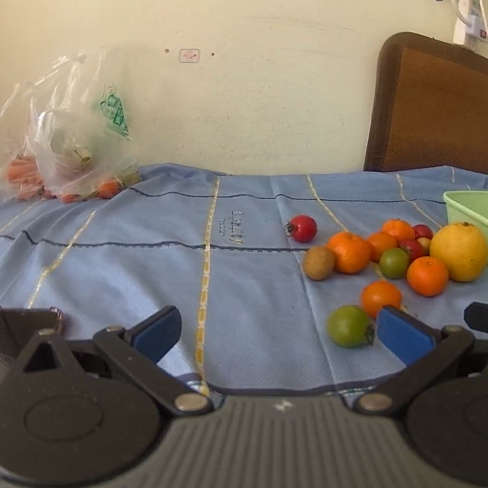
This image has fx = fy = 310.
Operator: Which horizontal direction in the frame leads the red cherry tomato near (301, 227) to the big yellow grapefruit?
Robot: right
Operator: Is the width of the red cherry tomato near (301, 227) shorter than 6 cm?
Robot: yes
